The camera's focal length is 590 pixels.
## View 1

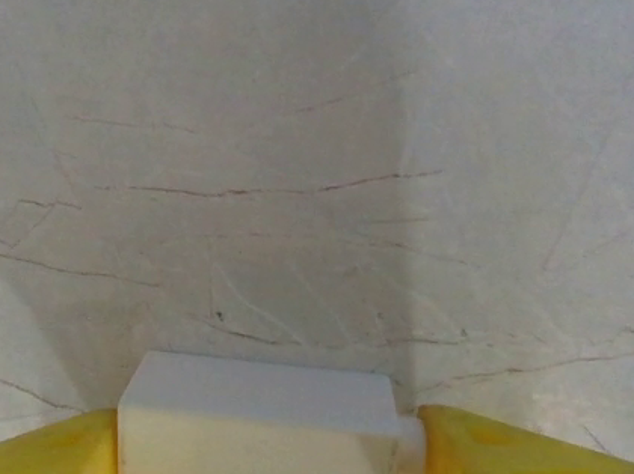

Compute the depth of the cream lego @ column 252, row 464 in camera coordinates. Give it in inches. I'd say 3.2in.
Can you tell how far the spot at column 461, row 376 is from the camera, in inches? Around 3.7in.
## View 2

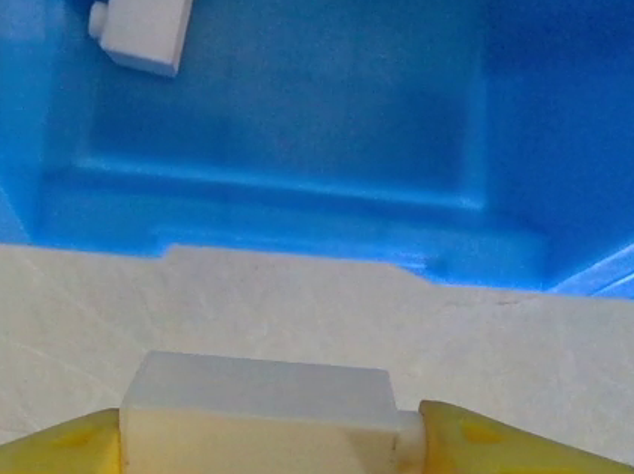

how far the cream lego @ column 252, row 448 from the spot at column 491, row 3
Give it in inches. About 6.8in apart.
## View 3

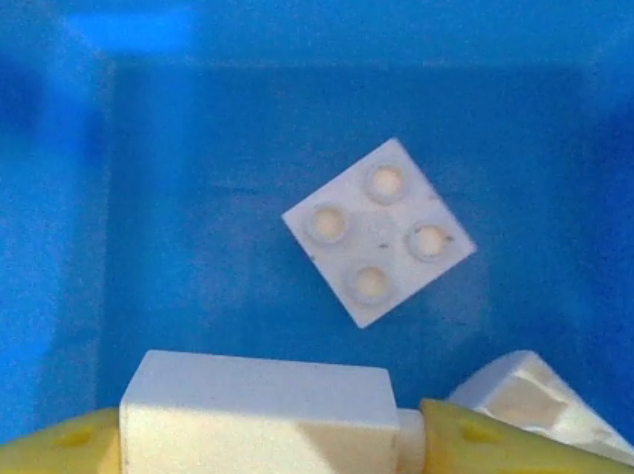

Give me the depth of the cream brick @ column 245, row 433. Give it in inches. The cream brick @ column 245, row 433 sits about 3.1in away.
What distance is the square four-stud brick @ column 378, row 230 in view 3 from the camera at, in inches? Roughly 5.3in from the viewpoint.
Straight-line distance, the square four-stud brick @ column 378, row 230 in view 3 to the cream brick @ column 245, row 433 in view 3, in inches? 2.6in
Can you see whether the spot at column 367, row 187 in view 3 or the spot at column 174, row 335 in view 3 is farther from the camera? Looks like the spot at column 174, row 335 in view 3.
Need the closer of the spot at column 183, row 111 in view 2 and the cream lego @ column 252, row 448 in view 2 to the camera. The cream lego @ column 252, row 448 in view 2 is nearer the lens.
